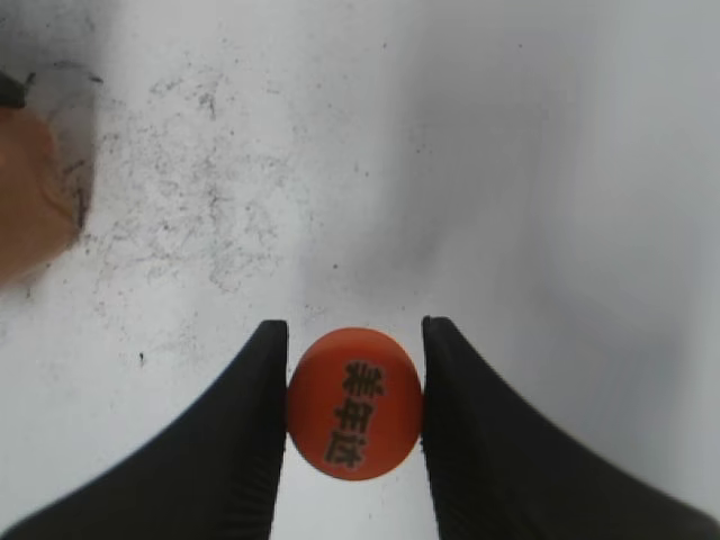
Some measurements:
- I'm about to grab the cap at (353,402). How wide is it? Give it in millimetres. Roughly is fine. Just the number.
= 27
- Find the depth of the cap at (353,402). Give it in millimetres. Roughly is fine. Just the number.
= 104
